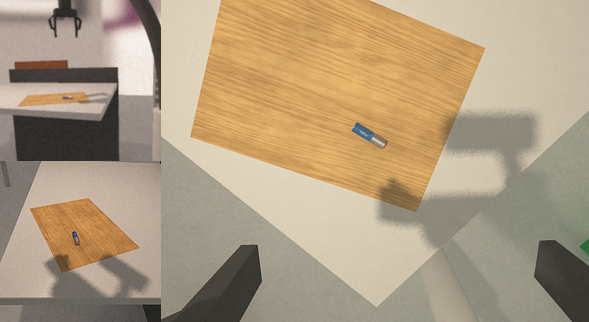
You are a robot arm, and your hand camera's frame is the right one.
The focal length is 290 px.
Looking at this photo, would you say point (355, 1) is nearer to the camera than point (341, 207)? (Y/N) Y
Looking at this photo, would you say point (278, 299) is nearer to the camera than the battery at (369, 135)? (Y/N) N
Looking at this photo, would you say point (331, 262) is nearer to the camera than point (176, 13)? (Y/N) N
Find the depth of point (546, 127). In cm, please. roughly 41.9 cm
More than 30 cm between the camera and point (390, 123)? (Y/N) Y
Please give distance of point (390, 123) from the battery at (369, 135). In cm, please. roughly 3.7 cm
